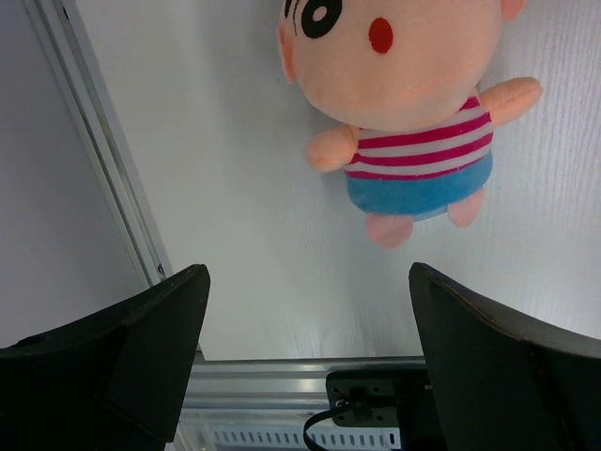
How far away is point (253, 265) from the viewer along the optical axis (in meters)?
0.332

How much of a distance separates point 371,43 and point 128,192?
257 millimetres

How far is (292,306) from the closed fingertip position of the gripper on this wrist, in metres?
0.204

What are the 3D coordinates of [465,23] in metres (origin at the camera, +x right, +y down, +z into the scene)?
(0.069, -0.088, 0.157)

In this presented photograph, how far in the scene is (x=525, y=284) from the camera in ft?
0.979

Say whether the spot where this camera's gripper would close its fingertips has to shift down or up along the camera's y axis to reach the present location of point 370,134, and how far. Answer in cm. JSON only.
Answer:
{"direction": "up", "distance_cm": 7.0}

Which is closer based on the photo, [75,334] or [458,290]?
[75,334]

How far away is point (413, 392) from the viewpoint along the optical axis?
0.343 meters

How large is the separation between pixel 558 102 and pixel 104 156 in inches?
13.94

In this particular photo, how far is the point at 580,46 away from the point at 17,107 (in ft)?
1.335

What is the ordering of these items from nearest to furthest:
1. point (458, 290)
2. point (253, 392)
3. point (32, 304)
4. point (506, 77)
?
point (458, 290)
point (506, 77)
point (32, 304)
point (253, 392)

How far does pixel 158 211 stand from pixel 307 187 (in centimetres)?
13.8

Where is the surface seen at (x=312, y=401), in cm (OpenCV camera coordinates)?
(0.7, 18.8, 39.1)

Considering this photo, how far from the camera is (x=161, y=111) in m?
0.286

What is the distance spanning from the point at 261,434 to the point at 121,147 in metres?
0.347

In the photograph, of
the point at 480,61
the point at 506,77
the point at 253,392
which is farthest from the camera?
the point at 253,392

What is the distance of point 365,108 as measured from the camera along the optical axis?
184 millimetres

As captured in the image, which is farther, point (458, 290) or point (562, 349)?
point (458, 290)

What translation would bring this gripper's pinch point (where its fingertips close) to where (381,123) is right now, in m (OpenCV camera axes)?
(0.039, -0.073, 0.043)

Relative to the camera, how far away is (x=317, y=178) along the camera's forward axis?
0.943 feet

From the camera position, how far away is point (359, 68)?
17.1 centimetres

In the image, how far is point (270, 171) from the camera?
291mm

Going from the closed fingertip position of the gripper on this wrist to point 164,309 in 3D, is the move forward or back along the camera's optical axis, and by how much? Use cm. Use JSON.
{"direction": "back", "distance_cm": 4.4}

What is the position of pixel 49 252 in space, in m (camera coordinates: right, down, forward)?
(-0.224, 0.023, 0.317)

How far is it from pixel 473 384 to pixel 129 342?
3.29 inches

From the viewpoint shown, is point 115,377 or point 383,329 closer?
point 115,377

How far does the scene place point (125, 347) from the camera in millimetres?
84
